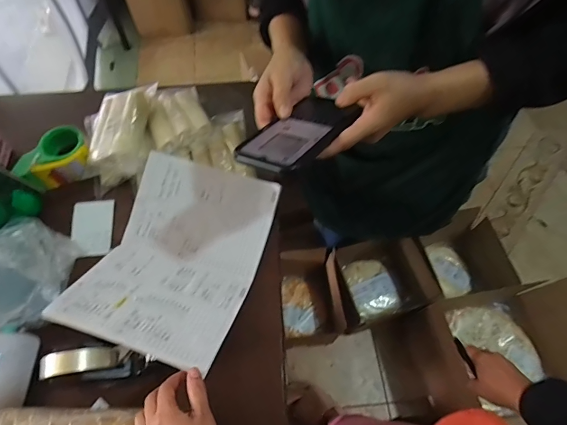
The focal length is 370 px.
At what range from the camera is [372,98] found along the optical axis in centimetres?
42.1

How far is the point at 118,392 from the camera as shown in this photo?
1.795ft

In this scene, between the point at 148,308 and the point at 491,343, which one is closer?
the point at 148,308

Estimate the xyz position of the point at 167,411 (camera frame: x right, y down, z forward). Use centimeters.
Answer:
(-12.6, 21.6, 39.6)

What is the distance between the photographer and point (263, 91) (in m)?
0.464

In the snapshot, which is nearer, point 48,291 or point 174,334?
point 174,334

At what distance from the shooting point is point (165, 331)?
1.646 ft

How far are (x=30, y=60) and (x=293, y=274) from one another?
174.7 cm

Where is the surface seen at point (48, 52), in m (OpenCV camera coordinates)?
(-1.203, -0.816, 1.833)

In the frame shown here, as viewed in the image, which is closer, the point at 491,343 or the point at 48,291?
the point at 48,291

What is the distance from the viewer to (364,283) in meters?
1.247

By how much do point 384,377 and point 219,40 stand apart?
5.682 feet

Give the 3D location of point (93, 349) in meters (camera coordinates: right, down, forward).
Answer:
(-0.262, 0.188, 0.496)

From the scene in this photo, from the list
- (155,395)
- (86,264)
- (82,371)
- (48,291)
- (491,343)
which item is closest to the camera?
(155,395)

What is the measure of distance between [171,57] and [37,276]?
1.665 metres

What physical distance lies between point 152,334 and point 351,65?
45.1 centimetres

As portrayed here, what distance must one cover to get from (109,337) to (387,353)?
967mm

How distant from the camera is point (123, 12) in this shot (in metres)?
1.766

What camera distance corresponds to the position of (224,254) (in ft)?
2.048

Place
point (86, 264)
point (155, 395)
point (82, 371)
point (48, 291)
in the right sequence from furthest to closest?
point (86, 264) → point (48, 291) → point (82, 371) → point (155, 395)

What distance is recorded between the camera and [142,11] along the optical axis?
1765 mm

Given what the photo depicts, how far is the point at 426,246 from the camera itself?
1334mm

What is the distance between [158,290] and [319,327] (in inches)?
26.82
